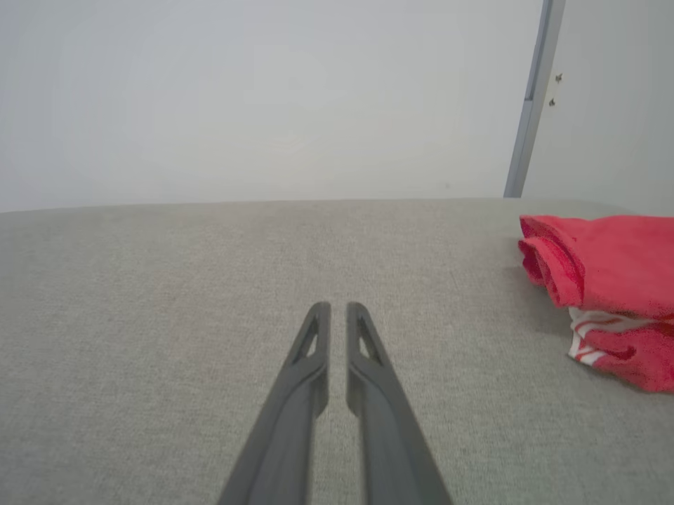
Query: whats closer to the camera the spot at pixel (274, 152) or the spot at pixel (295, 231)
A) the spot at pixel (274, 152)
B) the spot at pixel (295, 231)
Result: B)
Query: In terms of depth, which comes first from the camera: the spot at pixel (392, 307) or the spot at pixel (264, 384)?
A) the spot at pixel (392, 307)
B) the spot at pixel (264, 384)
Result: B)
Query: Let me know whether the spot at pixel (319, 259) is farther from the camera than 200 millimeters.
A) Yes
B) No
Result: A)
